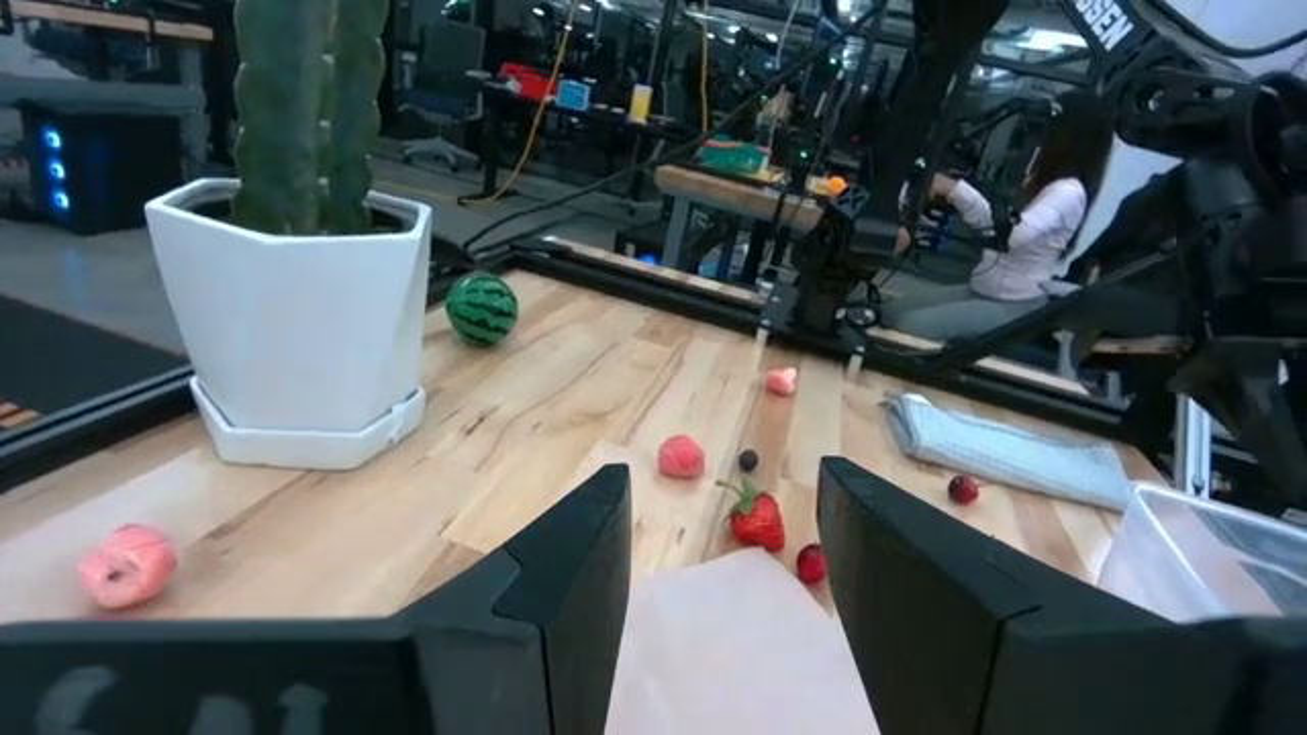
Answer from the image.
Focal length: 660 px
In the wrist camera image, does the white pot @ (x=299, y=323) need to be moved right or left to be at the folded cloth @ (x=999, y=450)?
right
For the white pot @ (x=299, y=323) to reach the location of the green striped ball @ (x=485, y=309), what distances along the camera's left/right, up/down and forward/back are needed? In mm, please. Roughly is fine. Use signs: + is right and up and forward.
[37, 29, 225]
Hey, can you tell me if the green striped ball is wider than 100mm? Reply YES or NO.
NO
